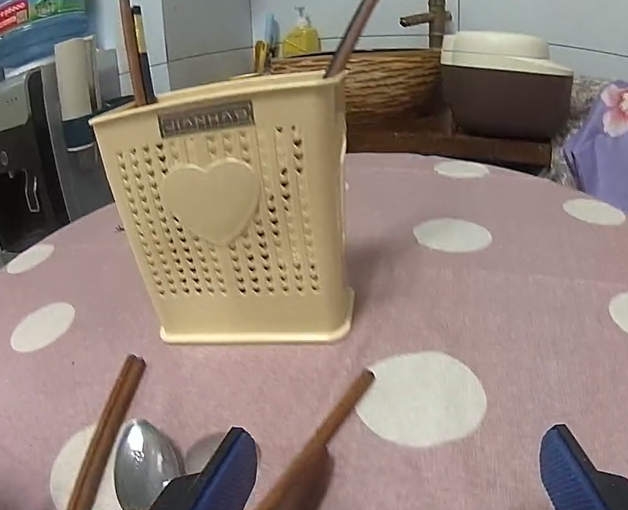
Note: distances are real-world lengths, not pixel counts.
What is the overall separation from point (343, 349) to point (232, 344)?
7.4 centimetres

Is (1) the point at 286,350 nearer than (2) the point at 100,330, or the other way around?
(1) the point at 286,350

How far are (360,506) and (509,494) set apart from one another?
0.219ft

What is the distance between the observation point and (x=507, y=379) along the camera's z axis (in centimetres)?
22.8

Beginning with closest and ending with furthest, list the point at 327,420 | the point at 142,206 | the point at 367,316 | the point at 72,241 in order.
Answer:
1. the point at 327,420
2. the point at 142,206
3. the point at 367,316
4. the point at 72,241

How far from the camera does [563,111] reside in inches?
26.18

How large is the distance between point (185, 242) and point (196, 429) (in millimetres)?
106

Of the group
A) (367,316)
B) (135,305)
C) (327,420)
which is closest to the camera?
(327,420)

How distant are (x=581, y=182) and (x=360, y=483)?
26.29 inches

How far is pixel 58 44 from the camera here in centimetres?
74.6

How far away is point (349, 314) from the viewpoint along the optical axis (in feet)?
0.96

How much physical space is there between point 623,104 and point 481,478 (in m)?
0.73

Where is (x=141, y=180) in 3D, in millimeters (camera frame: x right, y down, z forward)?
(-99, -44, 243)

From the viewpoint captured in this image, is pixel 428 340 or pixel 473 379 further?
pixel 428 340

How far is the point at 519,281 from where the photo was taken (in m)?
0.31

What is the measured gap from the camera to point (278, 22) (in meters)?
1.21

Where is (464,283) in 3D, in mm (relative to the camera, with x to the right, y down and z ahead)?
(111, 20, 321)

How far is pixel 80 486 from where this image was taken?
19.1 centimetres

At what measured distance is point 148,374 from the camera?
272 millimetres

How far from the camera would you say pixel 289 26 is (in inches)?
47.29

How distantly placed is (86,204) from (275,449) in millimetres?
944

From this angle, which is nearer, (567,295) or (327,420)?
(327,420)

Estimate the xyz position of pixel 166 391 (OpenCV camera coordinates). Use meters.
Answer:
(-0.092, 0.079, 0.257)
